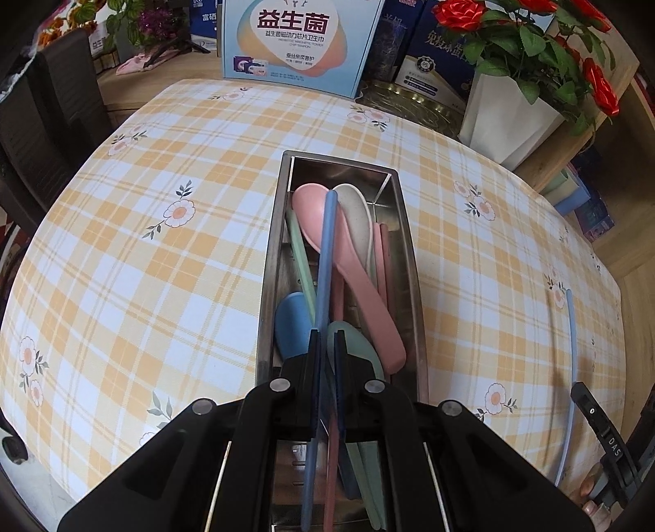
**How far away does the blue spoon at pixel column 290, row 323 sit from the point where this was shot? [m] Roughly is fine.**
Roughly 0.14m

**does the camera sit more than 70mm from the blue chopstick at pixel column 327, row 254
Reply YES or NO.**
YES

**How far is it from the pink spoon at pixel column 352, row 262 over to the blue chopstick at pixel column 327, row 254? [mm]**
Roughly 18mm

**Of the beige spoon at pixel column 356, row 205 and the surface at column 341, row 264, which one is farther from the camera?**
The beige spoon at pixel column 356, row 205

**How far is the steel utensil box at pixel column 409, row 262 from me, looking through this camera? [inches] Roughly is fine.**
Roughly 6in

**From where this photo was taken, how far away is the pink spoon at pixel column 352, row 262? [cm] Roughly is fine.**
Roughly 16cm

